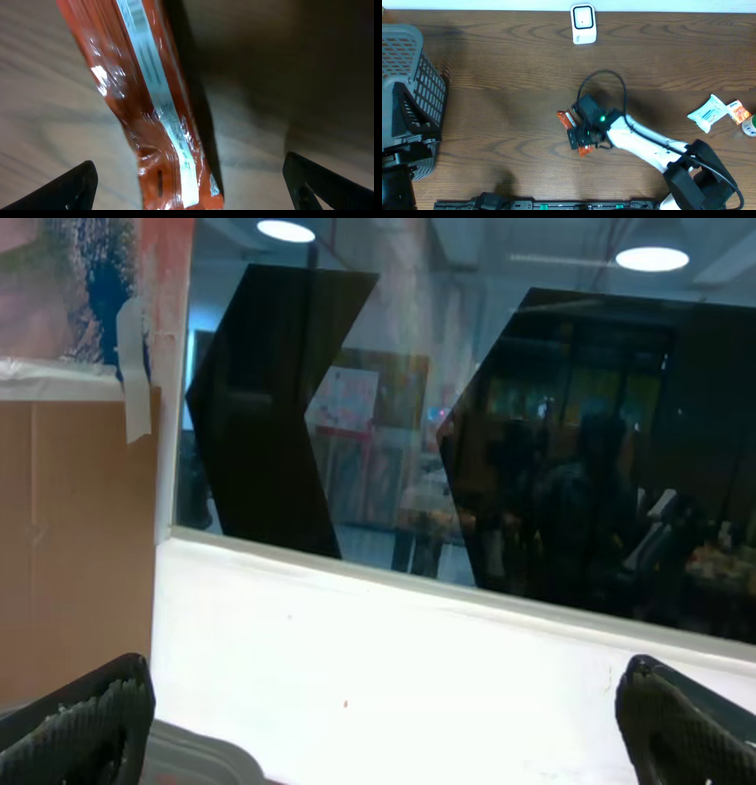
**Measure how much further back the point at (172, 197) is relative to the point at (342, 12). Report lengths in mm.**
26 mm

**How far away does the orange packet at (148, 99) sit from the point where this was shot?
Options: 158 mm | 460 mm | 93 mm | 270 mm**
93 mm

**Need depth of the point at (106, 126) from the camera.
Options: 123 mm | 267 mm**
123 mm

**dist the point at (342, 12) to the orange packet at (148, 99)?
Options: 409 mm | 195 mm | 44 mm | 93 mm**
93 mm

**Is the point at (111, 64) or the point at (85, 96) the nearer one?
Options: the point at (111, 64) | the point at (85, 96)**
the point at (111, 64)

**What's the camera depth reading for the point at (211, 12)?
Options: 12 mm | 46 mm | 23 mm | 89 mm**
89 mm

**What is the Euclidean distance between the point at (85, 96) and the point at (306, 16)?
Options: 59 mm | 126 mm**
126 mm

